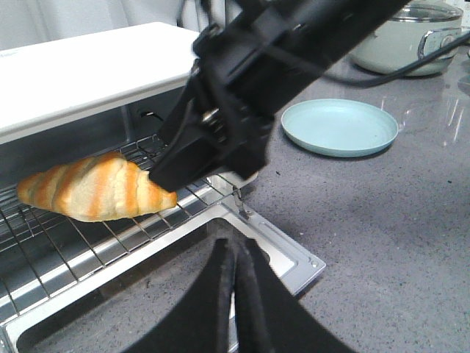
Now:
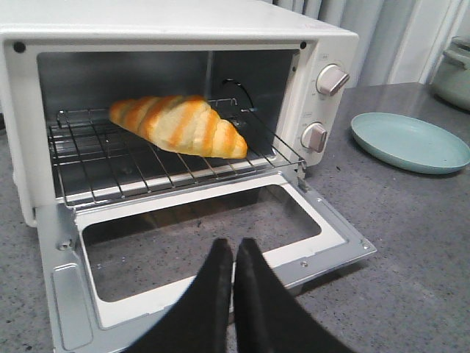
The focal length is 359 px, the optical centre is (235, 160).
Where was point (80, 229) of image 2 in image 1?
[13, 341]
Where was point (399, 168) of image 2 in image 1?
[335, 157]
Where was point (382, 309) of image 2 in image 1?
[343, 322]
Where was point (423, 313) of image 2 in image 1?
[381, 314]
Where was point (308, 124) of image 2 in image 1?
hidden
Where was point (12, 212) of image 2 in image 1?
out of view
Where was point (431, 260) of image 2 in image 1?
[379, 252]
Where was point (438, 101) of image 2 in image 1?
[360, 71]
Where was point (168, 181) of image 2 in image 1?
[102, 250]
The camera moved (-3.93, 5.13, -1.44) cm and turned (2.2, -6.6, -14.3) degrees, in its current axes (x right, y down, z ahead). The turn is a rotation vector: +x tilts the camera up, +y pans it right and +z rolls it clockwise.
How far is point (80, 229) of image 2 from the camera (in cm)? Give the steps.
In image 1: (13, 341)
Lens distortion: small
With the camera's turn undone = (13, 341) rotated by (-2.2, 6.6, 14.3) degrees = (27, 293)
Disparity in y = 293 - 229 = 64 px
Pixels from centre = 293 - 160 = 133 px
Depth = (focal length * move down - pixels from centre * move ahead) / disparity = (359 * 5.13 - 133 * (-1.44)) / 64 = (1841.67 - (-191.52)) / 64 = 2033.19 / 64 = 31.8 cm
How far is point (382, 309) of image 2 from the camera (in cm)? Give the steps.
In image 1: (343, 322)
Lens distortion: small
With the camera's turn undone = (343, 322) rotated by (-2.2, 6.6, 14.3) degrees = (344, 373)
Disparity in y = 373 - 309 = 64 px
Pixels from centre = 373 - 160 = 213 px
Depth = (focal length * move down - pixels from centre * move ahead) / disparity = (359 * 5.13 - 213 * (-1.44)) / 64 = (1841.67 - (-306.72)) / 64 = 2148.39 / 64 = 33.6 cm
